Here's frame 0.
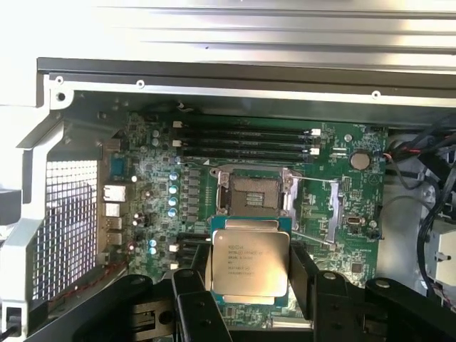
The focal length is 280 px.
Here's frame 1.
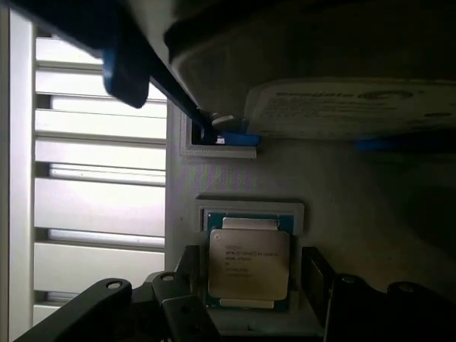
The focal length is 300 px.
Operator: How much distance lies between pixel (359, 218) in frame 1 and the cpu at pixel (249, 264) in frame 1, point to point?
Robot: ~0.067 metres.
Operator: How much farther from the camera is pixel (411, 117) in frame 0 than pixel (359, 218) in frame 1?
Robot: 0.098 metres.
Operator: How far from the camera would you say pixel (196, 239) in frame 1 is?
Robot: ~0.168 metres.
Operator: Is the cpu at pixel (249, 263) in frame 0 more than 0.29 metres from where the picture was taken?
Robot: No.
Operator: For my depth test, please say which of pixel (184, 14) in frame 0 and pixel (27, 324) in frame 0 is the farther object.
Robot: Pixel (27, 324) in frame 0.
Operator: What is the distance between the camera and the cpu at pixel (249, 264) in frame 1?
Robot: ~0.155 metres.
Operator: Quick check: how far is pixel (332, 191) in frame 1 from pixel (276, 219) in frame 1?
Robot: ~0.036 metres.
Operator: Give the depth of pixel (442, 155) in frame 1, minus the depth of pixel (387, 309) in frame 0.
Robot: 0.069 metres.
